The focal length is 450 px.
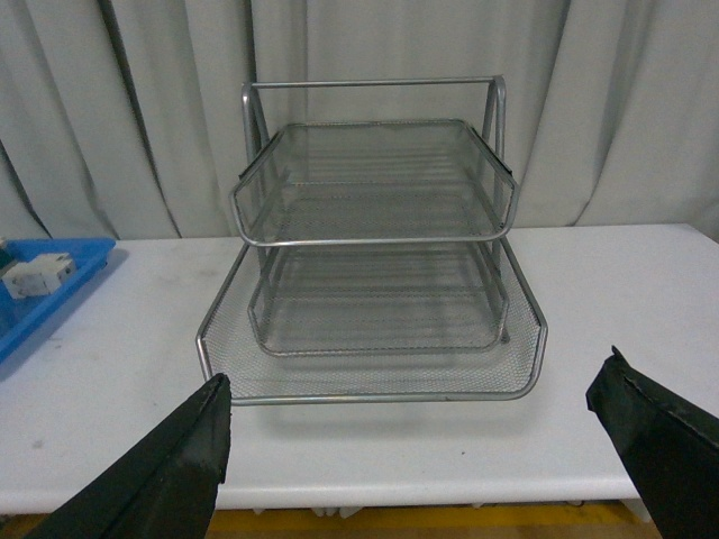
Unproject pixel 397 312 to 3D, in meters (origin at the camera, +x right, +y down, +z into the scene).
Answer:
(0.047, 0.048, 0.569)

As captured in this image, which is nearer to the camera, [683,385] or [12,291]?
[683,385]

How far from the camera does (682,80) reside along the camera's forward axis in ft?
1.978

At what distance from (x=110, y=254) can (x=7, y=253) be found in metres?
0.165

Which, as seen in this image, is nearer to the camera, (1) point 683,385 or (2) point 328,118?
(1) point 683,385

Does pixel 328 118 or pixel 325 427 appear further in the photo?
pixel 328 118

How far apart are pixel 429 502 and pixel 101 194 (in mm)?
663

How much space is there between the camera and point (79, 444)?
41.3 centimetres

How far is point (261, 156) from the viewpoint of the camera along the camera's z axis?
513mm

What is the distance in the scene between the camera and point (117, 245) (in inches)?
29.97

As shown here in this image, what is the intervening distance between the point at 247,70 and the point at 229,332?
40.3cm

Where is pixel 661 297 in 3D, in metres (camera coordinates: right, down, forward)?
(0.399, 0.029, 0.587)

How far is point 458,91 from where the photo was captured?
636mm

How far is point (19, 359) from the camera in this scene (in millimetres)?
515

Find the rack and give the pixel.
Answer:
[372, 225]

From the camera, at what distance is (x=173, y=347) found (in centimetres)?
52.8

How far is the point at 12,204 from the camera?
727mm

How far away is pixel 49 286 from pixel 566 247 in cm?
77.0
